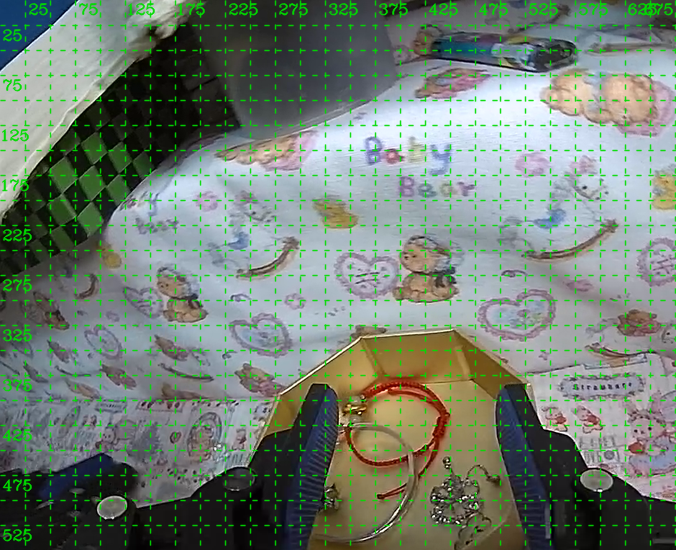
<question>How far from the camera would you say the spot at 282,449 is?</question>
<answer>9.2 centimetres.</answer>
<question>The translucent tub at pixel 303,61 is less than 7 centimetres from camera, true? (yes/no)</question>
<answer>No.</answer>
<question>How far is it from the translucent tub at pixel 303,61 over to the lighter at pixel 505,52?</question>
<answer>8.0 centimetres.</answer>
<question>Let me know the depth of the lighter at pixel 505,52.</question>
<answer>14.8 centimetres.</answer>
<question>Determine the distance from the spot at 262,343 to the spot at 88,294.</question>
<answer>12.2 centimetres.</answer>
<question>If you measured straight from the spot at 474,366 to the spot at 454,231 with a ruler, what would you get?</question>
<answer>7.1 centimetres.</answer>
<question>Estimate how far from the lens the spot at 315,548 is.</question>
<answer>17.6 centimetres.</answer>
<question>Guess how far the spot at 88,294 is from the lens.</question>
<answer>24.9 centimetres.</answer>
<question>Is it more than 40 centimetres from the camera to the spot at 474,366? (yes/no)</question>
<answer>No.</answer>
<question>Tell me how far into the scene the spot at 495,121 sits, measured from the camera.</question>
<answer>13.6 centimetres.</answer>
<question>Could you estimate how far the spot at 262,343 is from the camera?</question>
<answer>24.1 centimetres.</answer>
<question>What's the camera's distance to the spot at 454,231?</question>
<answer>16.9 centimetres.</answer>
